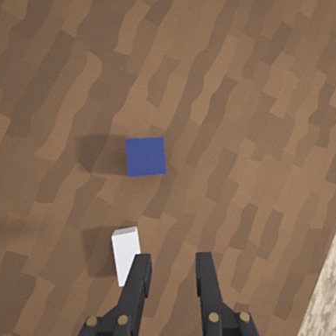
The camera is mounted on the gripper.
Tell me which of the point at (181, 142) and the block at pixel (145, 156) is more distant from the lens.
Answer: the point at (181, 142)
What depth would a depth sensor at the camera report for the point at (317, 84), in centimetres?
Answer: approximately 26.9 centimetres
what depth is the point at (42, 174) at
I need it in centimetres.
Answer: approximately 23.9 centimetres
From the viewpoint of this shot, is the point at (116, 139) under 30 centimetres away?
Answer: yes
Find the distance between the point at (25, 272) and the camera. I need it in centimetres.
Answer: approximately 23.7 centimetres
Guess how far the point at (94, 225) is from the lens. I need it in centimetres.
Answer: approximately 24.3 centimetres
